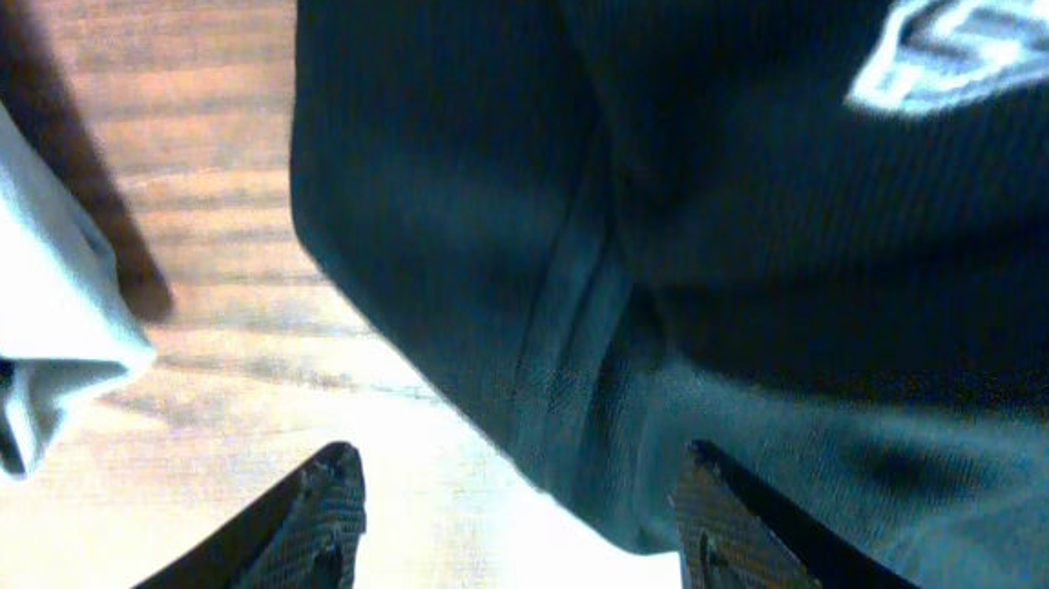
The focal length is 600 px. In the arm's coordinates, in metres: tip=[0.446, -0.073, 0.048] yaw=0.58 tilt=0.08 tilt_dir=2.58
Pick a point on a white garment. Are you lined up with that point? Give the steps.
White garment: pixel (39, 343)
Spot straight below the gripper: (524, 323)
Gap right in the picture ≈ -0.106 m
Gap up in the picture ≈ 0.000 m
Picture right, in the arm's axes = (cos(yaw), sin(yaw)) = (cos(0.58), sin(0.58)) = (0.836, 0.548)
Picture up, in the arm's axes = (-sin(yaw), cos(yaw)) = (-0.548, 0.836)
Move = gap right × picture right + gap up × picture up = -0.106 × (0.836, 0.548) + 0.000 × (-0.548, 0.836) = (-0.089, -0.058) m
New position = tip + move = (0.446, -0.073) + (-0.089, -0.058) = (0.357, -0.131) m
Length of the move = √((-0.089)² + (-0.058)²) = 0.106 m
Lined up (within 0.02 m)? 0.106 ≥ 0.02, so no
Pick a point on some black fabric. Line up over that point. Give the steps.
Black fabric: pixel (668, 254)
Spot straight below the gripper: (524, 323)
Gap right in the picture ≈ 0.031 m
Gap up in the picture ≈ 0.019 m
Picture right, in the arm's axes = (cos(yaw), sin(yaw)) = (cos(0.58), sin(0.58)) = (0.836, 0.548)
Picture up, in the arm's axes = (-sin(yaw), cos(yaw)) = (-0.548, 0.836)
Move = gap right × picture right + gap up × picture up = 0.031 × (0.836, 0.548) + 0.019 × (-0.548, 0.836) = (0.016, 0.033) m
New position = tip + move = (0.446, -0.073) + (0.016, 0.033) = (0.462, -0.040) m
Length of the move = √(0.016² + 0.033²) = 0.037 m
Lined up before the move (within 0.02 m)? 0.037 ≥ 0.02, so no
